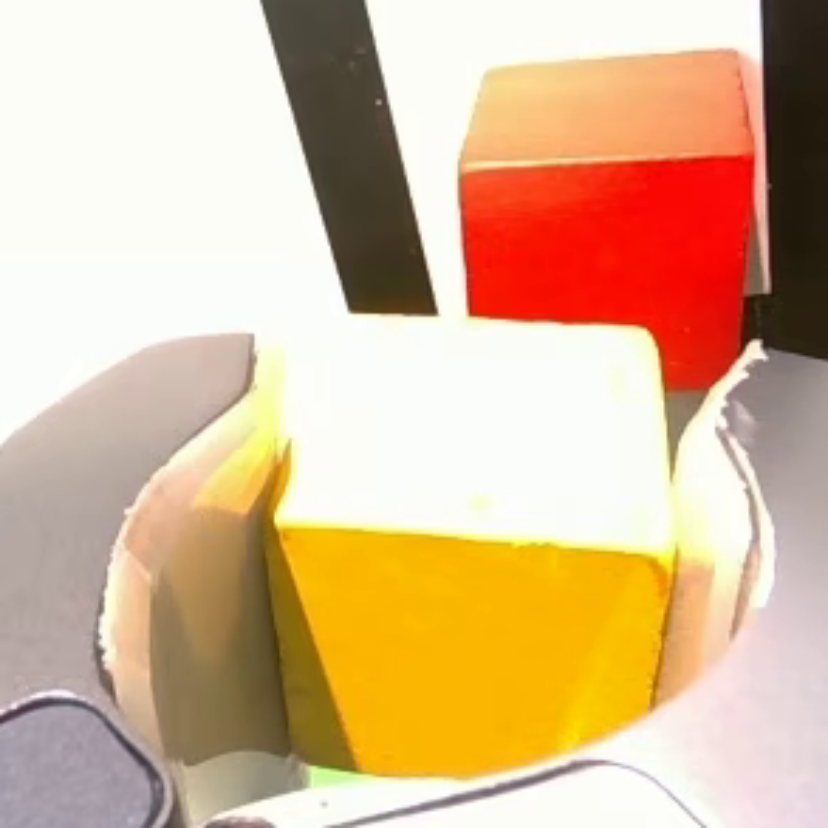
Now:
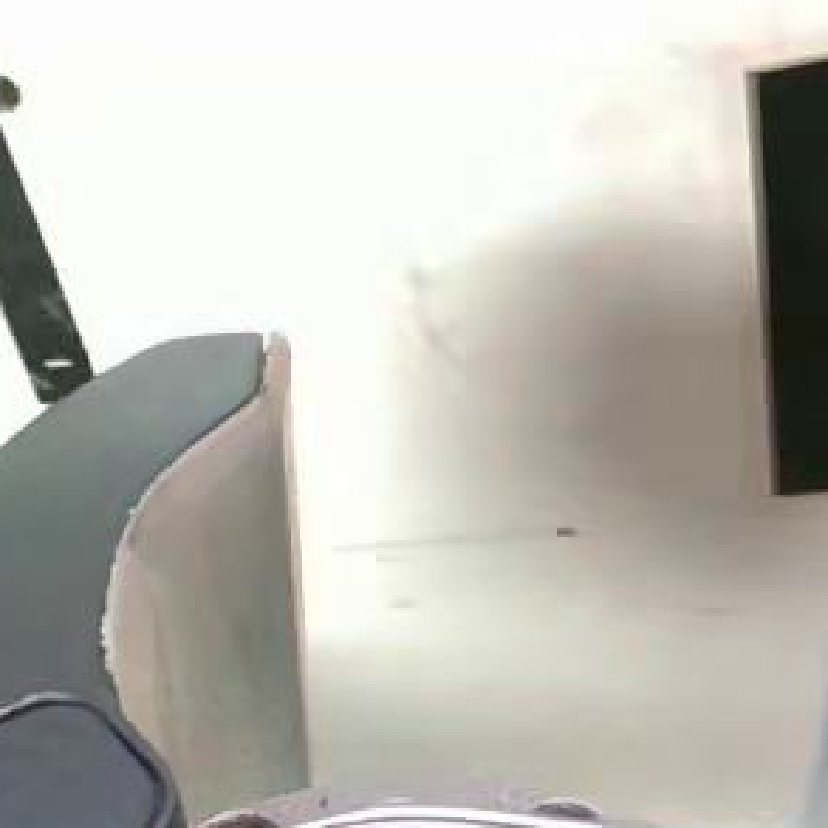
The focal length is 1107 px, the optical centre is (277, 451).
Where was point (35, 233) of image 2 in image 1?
out of view
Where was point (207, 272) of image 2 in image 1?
out of view
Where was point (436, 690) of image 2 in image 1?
hidden
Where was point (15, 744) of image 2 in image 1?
on the gripper
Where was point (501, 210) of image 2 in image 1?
[1, 71]
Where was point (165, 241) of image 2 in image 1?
out of view
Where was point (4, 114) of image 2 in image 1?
out of view
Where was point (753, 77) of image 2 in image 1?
out of view
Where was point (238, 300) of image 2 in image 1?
out of view
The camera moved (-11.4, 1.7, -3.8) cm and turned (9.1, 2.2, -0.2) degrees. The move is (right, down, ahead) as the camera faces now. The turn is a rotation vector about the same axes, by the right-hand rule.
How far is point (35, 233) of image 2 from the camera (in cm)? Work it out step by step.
In image 1: out of view, so can't triangulate
Depth ~ 28.6 cm
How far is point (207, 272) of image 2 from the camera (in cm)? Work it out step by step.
In image 1: out of view, so can't triangulate
Depth ~ 28.1 cm
